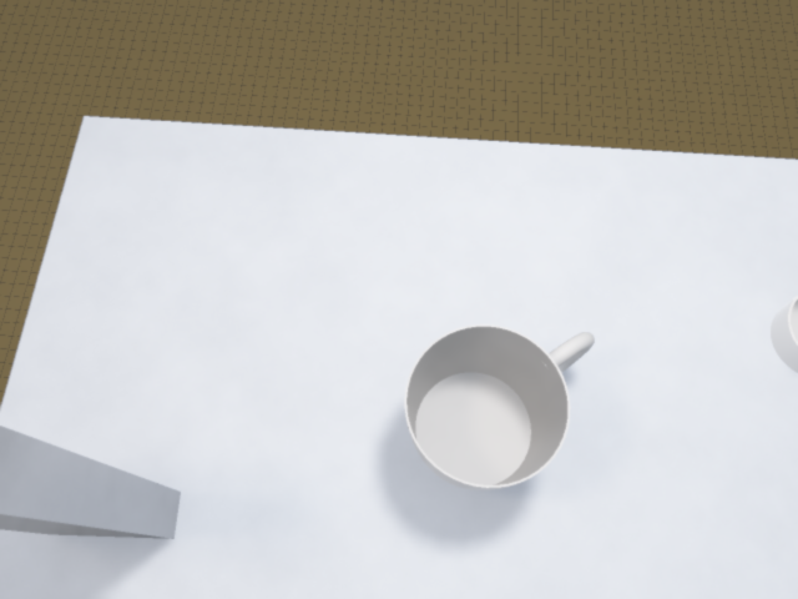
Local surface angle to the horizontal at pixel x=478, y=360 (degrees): 83 deg
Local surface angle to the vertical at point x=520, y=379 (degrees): 7 deg
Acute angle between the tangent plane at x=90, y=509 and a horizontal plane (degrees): 90 deg
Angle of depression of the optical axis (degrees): 68 deg
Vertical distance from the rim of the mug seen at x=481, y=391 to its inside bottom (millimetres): 74 mm
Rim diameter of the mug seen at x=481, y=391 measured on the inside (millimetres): 90 mm
